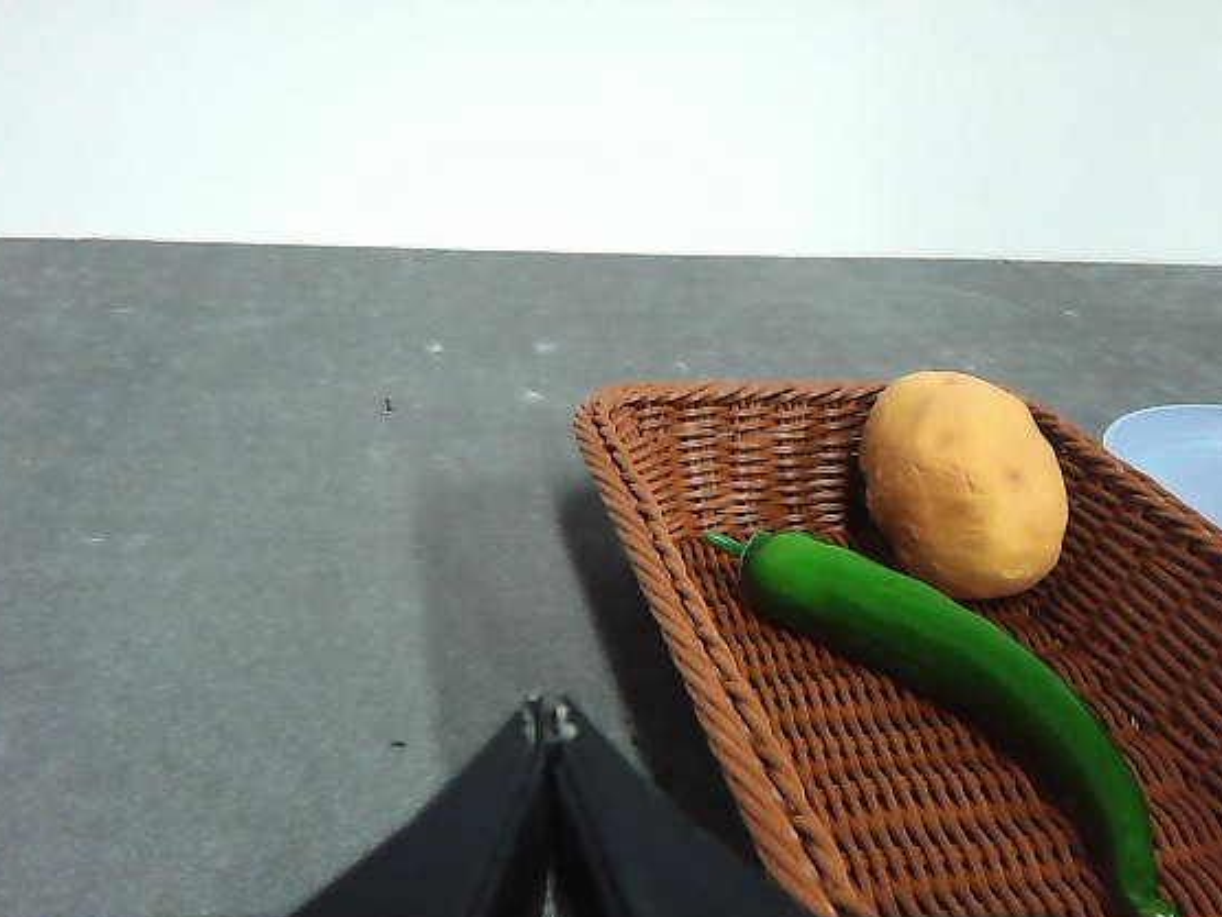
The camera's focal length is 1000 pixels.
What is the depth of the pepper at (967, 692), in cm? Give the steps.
True size: about 14.1 cm
Edge pixels: (774, 532), (1153, 847)
Size in pixels = sqrt((1153 - 774)^2 + (847 - 532)^2) = 493 px
Distance = focal length * true size / size in pixels = 1000 * 14.1 / 493 = 28.6 cm
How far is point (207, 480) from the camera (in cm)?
43.0
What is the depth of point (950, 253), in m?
0.812
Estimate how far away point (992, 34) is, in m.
0.722
